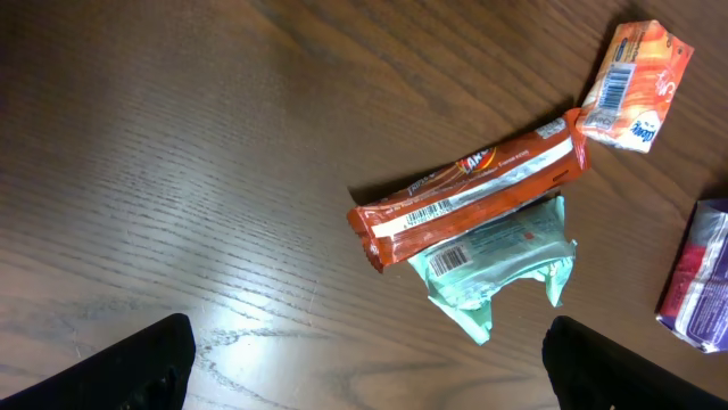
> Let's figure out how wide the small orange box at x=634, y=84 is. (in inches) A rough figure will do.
2
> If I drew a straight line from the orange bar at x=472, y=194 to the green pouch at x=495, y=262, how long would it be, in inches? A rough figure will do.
2
